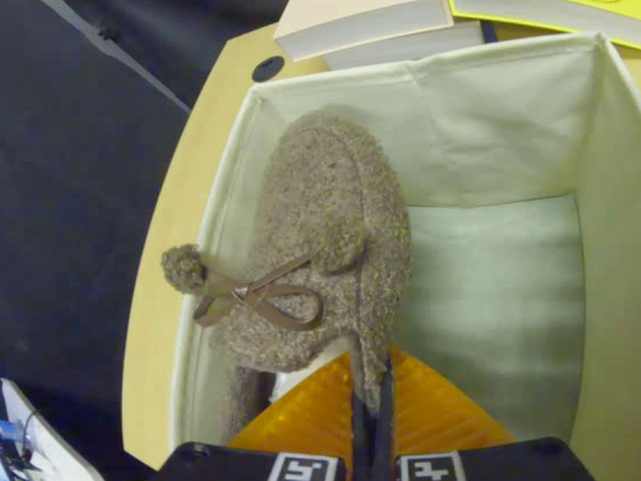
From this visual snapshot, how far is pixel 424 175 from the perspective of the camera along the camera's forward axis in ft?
0.817

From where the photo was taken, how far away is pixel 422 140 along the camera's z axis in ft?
0.694

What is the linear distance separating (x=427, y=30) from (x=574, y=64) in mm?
192

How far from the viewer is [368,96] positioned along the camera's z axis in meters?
0.184

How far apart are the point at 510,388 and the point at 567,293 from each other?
0.284 feet

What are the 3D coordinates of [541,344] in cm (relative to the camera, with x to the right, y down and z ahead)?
(14.8, 8.6, 22.0)

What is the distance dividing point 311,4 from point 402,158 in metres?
0.237

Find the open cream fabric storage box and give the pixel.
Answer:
(633, 245)

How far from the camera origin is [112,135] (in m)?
0.711

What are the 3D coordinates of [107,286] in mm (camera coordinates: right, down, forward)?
(-488, 128, 764)

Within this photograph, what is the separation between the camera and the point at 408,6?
0.254 m

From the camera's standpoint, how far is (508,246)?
0.834ft

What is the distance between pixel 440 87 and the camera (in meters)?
0.167

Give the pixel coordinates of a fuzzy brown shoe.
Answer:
(322, 234)

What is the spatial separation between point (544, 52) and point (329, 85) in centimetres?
11.1

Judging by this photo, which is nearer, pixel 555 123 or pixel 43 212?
pixel 555 123

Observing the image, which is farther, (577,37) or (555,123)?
(555,123)

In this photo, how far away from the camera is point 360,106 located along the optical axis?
0.637ft

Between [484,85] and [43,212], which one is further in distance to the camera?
[43,212]
